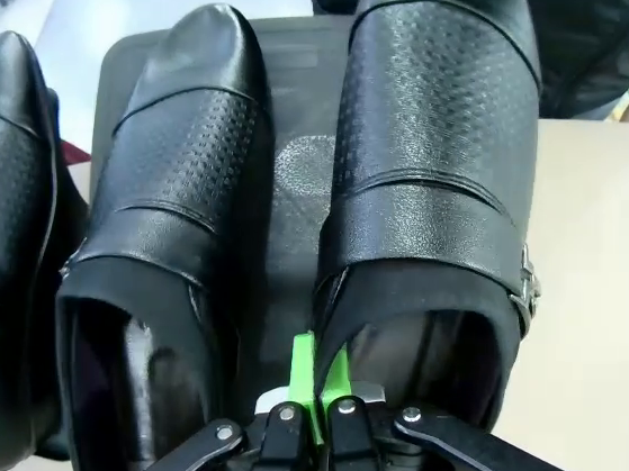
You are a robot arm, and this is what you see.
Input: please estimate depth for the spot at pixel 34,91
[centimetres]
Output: I'd estimate 19.3 cm.
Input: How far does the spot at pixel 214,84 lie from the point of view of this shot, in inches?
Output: The depth is 6.9 in.
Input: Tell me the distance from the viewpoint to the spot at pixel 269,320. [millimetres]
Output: The camera is 211 mm from the spot at pixel 269,320.
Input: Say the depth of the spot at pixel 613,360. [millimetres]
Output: About 276 mm.
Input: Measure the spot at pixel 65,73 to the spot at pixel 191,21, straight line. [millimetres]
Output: About 1692 mm apart.
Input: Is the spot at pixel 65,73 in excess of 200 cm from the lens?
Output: no
